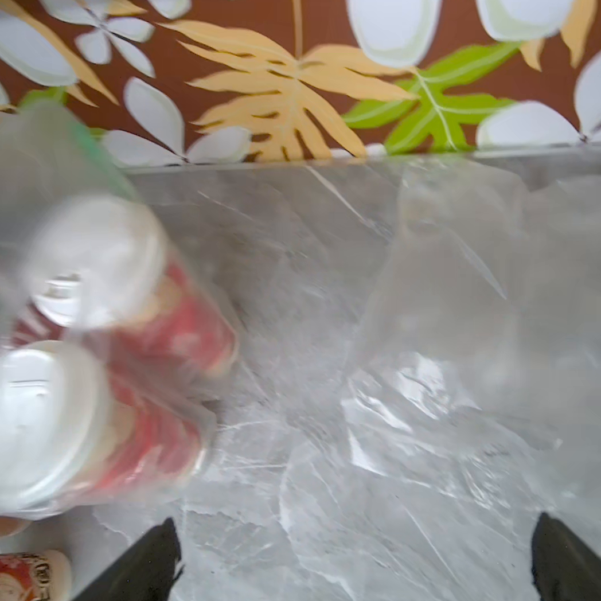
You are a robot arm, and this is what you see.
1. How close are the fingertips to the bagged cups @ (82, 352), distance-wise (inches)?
8.5 inches.
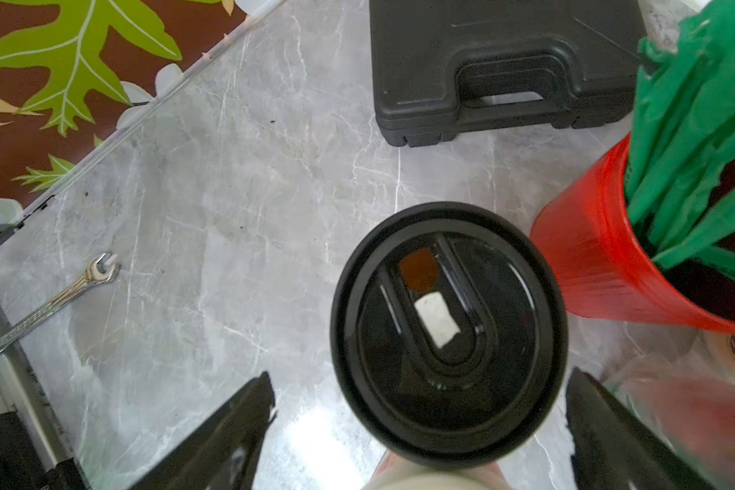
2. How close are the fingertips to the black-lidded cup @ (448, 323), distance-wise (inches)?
1.0 inches.
